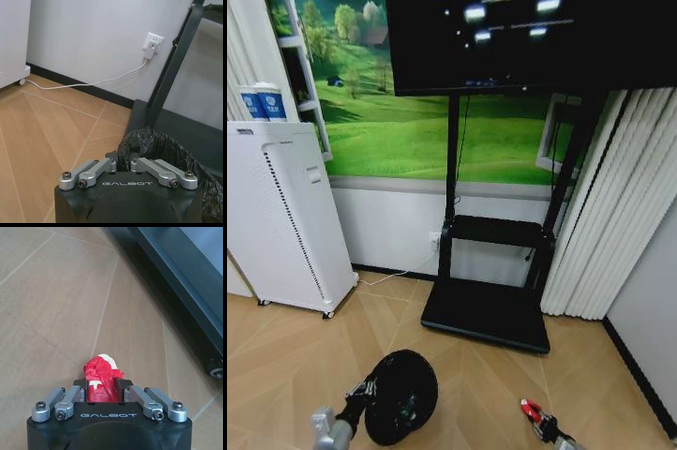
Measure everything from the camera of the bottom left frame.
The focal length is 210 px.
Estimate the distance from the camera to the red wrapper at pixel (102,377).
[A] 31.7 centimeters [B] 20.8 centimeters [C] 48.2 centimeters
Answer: [B]
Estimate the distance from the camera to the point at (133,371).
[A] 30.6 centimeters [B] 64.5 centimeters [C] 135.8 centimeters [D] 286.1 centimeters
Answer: [A]
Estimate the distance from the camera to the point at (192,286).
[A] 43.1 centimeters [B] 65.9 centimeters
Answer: [A]
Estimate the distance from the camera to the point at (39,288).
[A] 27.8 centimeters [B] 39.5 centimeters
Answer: [A]
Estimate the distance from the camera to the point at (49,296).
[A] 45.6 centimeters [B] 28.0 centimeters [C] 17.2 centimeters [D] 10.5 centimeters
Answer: [B]
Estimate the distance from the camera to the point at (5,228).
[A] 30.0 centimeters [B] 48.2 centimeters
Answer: [A]
